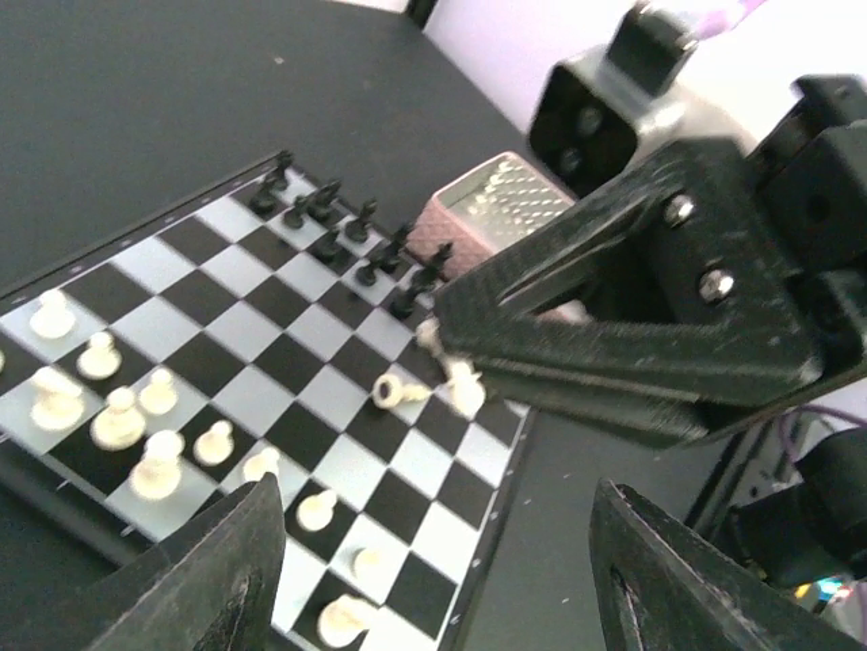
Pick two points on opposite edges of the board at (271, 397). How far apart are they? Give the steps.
Physical size ≈ 27.5 cm
Endpoints: (39, 278), (501, 515)
Size in pixels = √((501 - 39)² + (515 - 278)²) = 519 px
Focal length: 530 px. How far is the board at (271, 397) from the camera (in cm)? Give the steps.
Depth = focal length · physical size / size in pixels = 530 · 27.5 / 519 = 28.1 cm
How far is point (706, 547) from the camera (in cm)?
6.6
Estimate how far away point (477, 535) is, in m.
0.29
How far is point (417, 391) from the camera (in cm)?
32.7
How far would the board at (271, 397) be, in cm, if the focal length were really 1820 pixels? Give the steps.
Depth = focal length · physical size / size in pixels = 1820 · 27.5 / 519 = 96.4 cm
